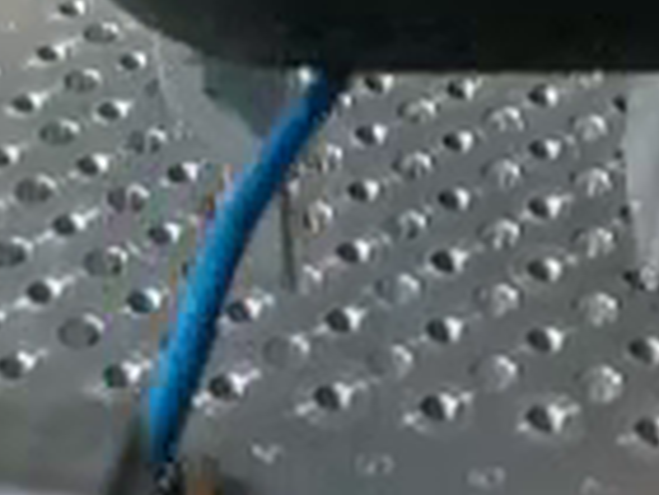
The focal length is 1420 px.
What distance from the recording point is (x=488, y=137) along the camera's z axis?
1.076 ft

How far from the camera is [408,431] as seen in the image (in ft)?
0.866

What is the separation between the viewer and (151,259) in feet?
0.970

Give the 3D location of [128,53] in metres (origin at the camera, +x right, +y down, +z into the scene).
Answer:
(-0.050, -0.048, 0.349)

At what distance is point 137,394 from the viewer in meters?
0.269

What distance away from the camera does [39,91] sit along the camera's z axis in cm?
33.7

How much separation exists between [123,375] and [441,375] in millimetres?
61

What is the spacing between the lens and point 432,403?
10.62 inches

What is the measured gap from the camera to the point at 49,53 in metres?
0.350

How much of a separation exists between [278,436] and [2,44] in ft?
0.463

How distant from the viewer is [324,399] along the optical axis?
271 millimetres

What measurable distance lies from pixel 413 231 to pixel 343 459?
6.7 cm

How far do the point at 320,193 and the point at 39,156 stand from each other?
0.210ft

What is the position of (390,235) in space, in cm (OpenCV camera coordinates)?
(1.3, -0.3, 30.2)

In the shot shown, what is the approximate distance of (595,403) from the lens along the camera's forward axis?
0.885ft

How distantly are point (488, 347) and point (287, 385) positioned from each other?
0.041 m

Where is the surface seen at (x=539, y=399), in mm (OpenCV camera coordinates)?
(40, 29, 271)
